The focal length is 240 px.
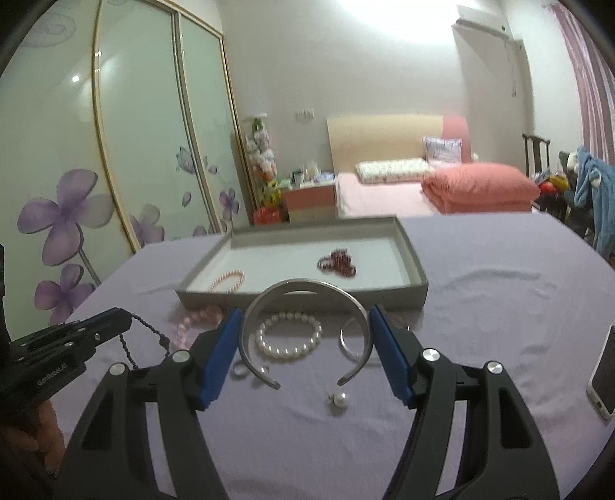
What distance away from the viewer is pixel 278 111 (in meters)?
1.94

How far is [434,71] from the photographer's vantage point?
60.40 inches

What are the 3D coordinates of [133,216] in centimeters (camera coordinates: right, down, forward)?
(-79.8, -16.0, 86.4)

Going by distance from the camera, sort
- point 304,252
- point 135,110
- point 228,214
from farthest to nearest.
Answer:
point 228,214
point 135,110
point 304,252

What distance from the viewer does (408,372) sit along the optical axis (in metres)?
0.07

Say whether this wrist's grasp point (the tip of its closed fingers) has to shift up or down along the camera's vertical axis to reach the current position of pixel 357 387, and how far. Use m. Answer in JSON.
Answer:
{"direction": "down", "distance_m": 0.079}

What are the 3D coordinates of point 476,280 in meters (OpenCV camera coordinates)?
(0.223, 0.038, 0.252)

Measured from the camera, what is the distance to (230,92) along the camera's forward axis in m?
1.80

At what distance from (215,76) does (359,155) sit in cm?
151.5

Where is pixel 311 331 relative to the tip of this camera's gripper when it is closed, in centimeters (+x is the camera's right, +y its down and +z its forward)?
(0.3, 4.8, 11.1)

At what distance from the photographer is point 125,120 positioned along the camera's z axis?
74.0 centimetres

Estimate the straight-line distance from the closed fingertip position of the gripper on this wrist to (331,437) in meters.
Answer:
0.10

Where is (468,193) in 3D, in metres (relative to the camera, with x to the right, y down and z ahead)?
(0.814, -0.291, 0.960)

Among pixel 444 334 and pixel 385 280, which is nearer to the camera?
pixel 444 334

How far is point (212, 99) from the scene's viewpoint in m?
1.53

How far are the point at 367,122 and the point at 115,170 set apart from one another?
6.430 ft

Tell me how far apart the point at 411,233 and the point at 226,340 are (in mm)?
381

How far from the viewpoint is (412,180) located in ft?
5.40

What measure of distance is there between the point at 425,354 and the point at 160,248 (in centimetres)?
62.2

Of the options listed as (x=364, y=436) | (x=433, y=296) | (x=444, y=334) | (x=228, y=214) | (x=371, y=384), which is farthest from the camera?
(x=228, y=214)

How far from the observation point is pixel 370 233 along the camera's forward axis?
15.70 inches

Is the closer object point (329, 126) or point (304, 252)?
point (304, 252)

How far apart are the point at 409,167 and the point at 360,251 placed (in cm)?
169.0

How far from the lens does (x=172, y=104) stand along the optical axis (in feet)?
3.58

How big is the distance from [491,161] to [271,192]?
2369mm

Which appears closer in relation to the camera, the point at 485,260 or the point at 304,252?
the point at 485,260

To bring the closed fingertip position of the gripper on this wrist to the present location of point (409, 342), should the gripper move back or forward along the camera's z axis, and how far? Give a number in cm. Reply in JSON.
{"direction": "back", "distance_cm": 4.7}
